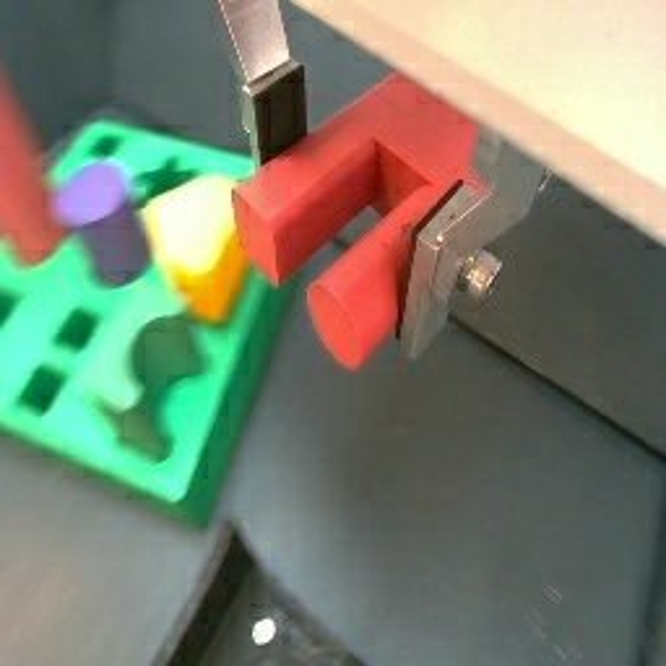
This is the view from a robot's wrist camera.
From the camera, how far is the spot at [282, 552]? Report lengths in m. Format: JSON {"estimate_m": 0.271}
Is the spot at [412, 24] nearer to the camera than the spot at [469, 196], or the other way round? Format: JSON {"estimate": "spot at [412, 24]"}
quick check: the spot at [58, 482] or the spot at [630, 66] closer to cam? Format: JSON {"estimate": "spot at [630, 66]"}
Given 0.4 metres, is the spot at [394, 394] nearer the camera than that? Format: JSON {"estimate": true}
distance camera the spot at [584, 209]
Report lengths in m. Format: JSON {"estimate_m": 0.290}
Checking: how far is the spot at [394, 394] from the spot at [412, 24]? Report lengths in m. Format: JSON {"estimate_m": 0.263}
